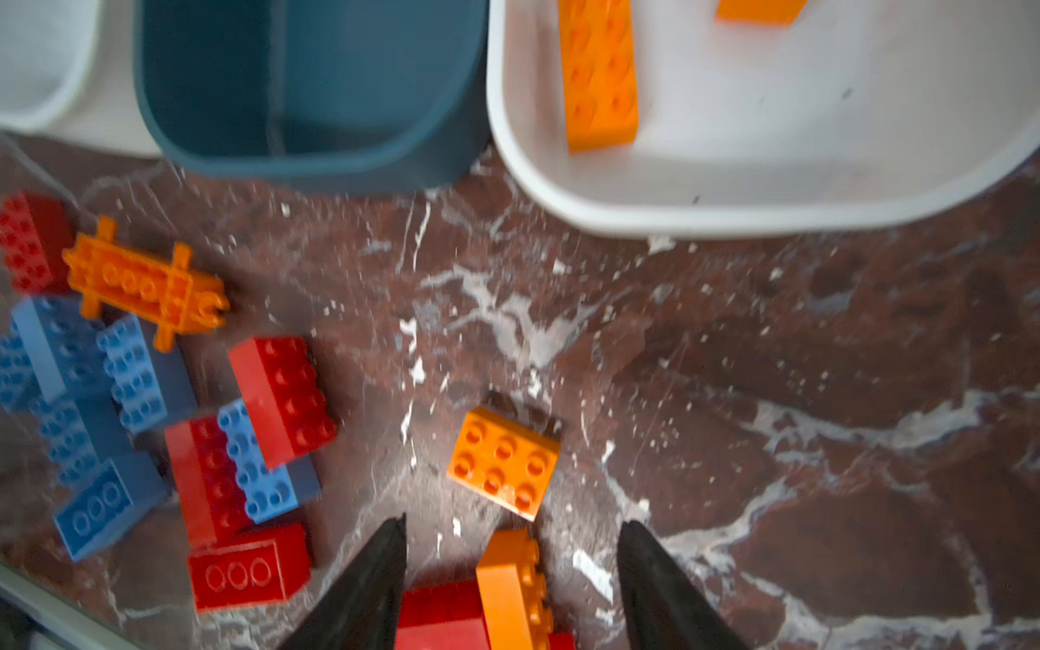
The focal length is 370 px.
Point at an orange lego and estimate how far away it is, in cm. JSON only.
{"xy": [504, 459], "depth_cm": 17.3}
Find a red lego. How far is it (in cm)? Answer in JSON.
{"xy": [294, 425], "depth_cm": 19.4}
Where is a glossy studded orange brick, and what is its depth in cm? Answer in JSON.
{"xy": [601, 98], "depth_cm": 16.1}
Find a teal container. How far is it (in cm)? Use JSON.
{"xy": [323, 96], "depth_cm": 21.5}
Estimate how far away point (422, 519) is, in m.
0.21
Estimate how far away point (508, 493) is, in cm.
17.5
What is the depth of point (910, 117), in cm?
13.7
